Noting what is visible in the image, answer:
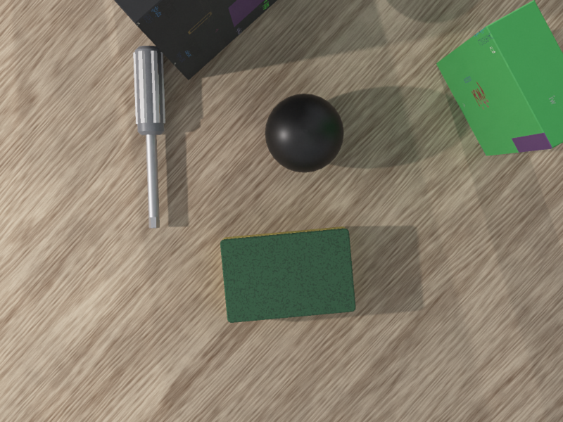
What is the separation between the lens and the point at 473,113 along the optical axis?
2.362 ft

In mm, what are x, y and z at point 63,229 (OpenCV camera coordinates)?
(-198, 17, 761)

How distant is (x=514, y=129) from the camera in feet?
2.08

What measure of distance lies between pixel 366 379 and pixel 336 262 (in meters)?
0.12

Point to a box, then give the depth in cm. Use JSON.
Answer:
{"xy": [510, 83], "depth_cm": 58.4}

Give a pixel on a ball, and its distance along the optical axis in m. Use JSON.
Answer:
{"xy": [304, 133], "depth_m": 0.689}

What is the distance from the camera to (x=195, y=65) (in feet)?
2.37

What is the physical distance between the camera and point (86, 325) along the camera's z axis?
0.76 m

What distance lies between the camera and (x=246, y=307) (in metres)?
0.73

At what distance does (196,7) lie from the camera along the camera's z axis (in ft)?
1.81

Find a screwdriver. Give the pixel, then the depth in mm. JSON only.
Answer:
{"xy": [150, 116], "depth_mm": 733}

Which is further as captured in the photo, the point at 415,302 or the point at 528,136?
the point at 415,302

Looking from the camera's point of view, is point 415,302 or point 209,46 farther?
point 415,302

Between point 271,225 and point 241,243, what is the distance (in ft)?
0.14

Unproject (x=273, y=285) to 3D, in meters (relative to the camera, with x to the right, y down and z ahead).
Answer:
(-0.007, 0.065, 0.730)

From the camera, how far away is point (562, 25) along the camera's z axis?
0.75 m

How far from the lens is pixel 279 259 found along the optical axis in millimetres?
729

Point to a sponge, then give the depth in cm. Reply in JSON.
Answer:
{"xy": [288, 274], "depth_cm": 73.0}

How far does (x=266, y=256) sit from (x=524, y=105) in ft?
0.85

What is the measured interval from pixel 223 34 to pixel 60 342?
0.32 metres

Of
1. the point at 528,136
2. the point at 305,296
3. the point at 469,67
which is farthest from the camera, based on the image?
the point at 305,296
